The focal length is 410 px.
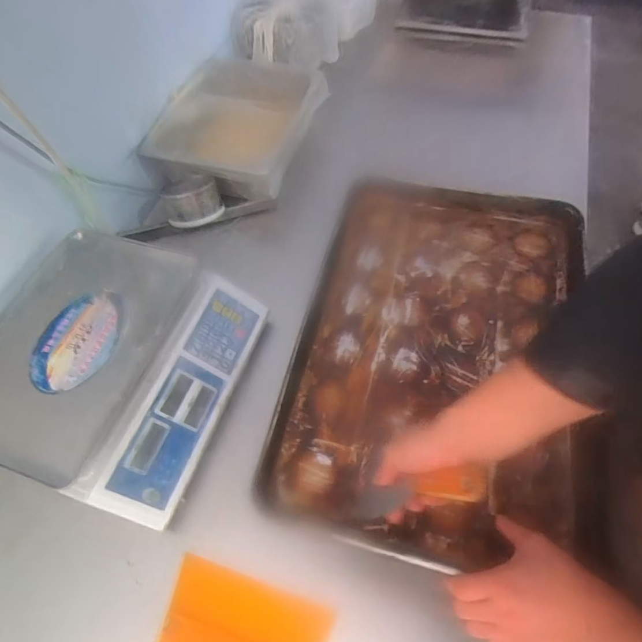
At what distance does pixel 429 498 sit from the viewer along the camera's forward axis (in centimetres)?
44.3

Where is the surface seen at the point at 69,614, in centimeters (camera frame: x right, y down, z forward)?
(-30.1, 35.2, 49.6)

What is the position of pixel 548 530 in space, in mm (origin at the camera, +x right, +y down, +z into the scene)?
(286, 263, 521)

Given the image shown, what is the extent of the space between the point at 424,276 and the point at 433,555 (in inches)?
16.65

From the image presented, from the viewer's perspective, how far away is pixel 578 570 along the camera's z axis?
0.42 m

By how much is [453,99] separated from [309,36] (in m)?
0.47

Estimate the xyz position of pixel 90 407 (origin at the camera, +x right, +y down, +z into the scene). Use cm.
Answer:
(-28.3, 10.6, 50.9)

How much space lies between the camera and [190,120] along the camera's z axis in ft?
2.74

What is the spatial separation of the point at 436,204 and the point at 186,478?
0.62m

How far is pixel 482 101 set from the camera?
1.23 m

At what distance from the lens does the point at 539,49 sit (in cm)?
109.5

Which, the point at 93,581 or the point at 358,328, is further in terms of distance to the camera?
the point at 358,328

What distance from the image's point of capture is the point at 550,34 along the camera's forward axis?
42.32 inches

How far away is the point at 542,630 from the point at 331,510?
243 millimetres

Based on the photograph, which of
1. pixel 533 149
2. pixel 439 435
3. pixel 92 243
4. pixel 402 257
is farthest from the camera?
pixel 533 149

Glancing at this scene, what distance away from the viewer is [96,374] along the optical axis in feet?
1.72

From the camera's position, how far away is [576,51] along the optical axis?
1.12m

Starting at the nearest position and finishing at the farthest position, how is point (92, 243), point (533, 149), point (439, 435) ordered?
point (439, 435) < point (92, 243) < point (533, 149)

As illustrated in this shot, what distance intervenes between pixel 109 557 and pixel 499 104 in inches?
56.27

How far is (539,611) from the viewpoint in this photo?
16.18 inches

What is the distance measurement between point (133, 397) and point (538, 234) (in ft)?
2.34

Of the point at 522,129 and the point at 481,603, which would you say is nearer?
the point at 481,603

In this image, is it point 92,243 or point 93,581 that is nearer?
point 93,581
